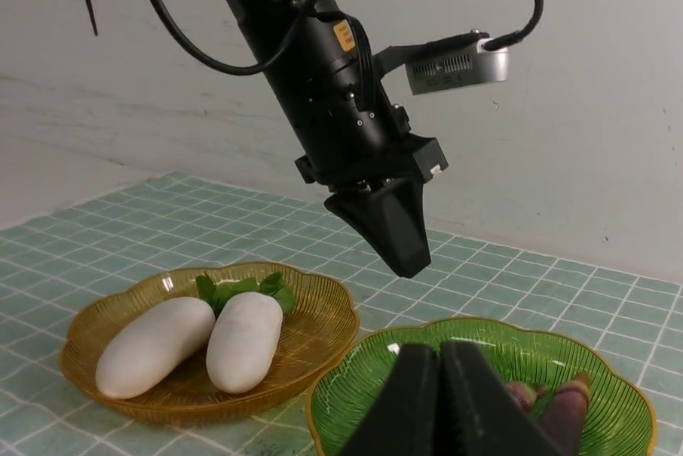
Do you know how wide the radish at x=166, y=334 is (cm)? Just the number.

5.4

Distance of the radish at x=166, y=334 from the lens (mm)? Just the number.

577

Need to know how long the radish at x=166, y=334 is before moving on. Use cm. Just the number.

11.7

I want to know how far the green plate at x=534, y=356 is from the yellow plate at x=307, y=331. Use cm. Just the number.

21.8

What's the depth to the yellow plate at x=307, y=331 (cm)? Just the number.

65.4

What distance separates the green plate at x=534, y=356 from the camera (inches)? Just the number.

22.8

